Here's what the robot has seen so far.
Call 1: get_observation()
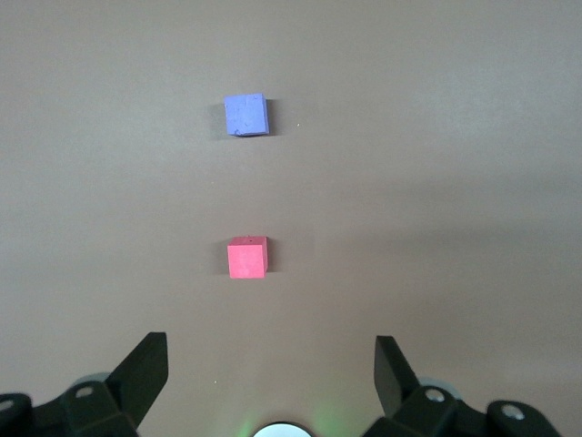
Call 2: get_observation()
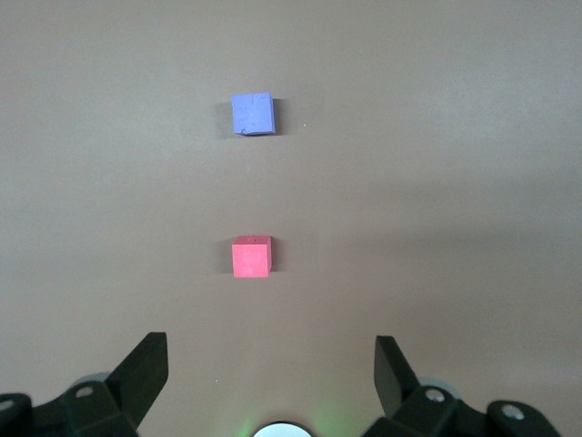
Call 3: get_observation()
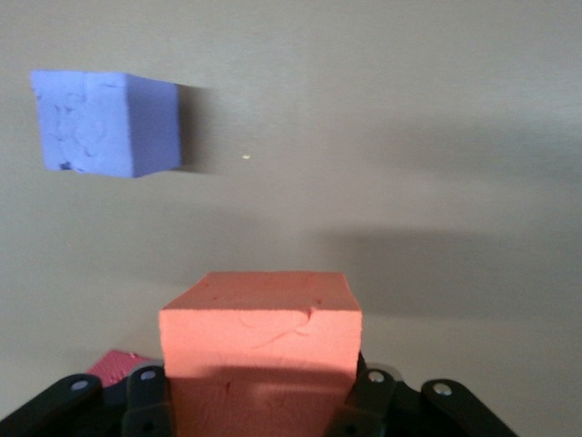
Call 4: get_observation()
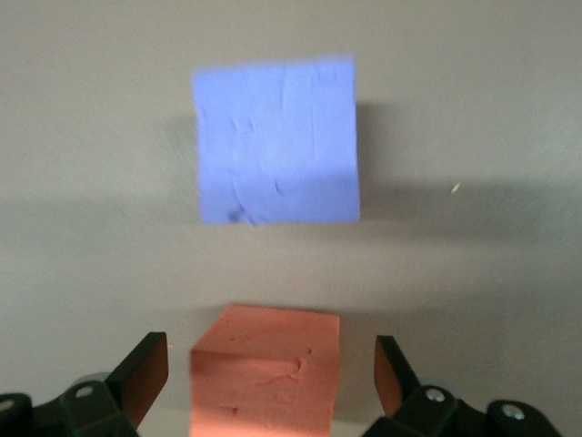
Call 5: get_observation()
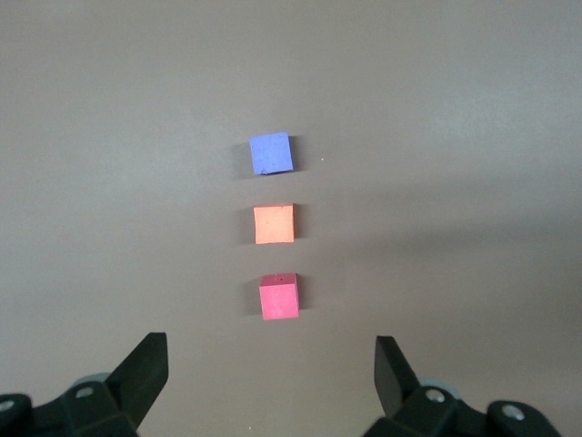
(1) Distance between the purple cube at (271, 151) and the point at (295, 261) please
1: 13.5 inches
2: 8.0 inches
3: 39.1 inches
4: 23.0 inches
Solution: 2: 8.0 inches
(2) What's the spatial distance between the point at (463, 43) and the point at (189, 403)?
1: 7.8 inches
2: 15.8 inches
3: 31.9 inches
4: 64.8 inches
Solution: 3: 31.9 inches
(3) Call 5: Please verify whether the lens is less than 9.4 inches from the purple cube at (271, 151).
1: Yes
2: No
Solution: 2: No
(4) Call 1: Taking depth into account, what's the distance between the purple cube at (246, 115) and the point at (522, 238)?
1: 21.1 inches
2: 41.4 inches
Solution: 1: 21.1 inches
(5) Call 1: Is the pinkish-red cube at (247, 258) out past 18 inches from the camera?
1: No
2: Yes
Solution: 2: Yes
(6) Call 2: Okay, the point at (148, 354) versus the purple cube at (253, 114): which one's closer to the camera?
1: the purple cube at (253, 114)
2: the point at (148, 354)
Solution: 2: the point at (148, 354)
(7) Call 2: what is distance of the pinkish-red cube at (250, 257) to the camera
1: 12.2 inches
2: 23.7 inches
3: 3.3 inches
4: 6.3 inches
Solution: 2: 23.7 inches
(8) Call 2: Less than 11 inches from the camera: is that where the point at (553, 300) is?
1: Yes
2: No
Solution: 2: No
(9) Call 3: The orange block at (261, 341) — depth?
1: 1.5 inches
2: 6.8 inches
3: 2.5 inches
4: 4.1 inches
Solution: 4: 4.1 inches
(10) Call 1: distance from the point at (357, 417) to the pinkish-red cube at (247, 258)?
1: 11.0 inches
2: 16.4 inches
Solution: 2: 16.4 inches
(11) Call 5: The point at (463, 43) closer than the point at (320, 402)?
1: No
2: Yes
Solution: 2: Yes
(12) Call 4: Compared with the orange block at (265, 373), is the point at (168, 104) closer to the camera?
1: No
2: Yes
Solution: 1: No
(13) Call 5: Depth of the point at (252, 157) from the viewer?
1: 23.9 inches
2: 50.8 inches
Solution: 1: 23.9 inches
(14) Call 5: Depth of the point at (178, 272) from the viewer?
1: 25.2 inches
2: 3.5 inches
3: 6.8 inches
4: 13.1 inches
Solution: 1: 25.2 inches
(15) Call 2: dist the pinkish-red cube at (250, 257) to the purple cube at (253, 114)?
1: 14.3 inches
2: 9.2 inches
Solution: 2: 9.2 inches
